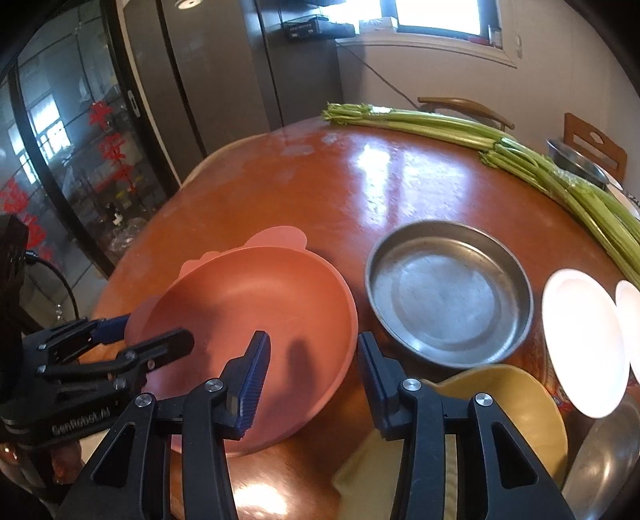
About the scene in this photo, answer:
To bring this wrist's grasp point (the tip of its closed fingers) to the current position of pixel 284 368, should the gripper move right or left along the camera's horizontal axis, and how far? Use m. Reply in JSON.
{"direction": "left", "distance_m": 0.019}

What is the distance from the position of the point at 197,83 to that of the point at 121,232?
912mm

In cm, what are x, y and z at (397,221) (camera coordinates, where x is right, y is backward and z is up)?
(8.4, -24.0, 5.4)

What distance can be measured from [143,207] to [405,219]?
173.7 cm

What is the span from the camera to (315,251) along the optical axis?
22.6cm

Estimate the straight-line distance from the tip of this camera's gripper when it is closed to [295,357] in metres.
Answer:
0.019

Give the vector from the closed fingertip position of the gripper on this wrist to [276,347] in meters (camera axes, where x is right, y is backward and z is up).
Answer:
(-0.025, -0.015, -0.009)

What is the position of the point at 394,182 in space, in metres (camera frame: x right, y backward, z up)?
(0.100, -0.290, 0.117)

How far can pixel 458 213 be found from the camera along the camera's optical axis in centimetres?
23.8

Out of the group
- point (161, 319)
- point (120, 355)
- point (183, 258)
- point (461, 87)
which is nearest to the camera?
point (120, 355)

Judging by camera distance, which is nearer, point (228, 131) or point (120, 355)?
point (120, 355)

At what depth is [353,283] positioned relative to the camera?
19.7 centimetres

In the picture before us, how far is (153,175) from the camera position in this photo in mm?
1349

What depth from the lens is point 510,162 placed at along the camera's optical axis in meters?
0.278

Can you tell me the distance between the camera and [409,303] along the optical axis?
0.575 ft

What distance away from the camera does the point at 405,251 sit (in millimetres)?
206

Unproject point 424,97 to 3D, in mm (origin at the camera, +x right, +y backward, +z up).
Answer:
(540, -910, 878)

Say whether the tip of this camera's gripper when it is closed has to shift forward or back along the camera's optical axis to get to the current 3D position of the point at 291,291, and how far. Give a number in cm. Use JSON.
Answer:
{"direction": "forward", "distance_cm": 3.2}

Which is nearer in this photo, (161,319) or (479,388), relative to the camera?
(479,388)

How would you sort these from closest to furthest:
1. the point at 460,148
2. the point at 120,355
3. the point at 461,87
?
1. the point at 120,355
2. the point at 460,148
3. the point at 461,87

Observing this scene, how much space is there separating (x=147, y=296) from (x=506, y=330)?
1.097 ft

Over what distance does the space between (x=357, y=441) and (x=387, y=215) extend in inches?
8.32

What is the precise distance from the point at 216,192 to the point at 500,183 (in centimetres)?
43.0

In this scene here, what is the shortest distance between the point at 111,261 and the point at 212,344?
1.486 m

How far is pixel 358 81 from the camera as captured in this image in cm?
101.4

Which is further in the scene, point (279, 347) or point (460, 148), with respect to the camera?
point (460, 148)

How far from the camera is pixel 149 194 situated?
4.495ft
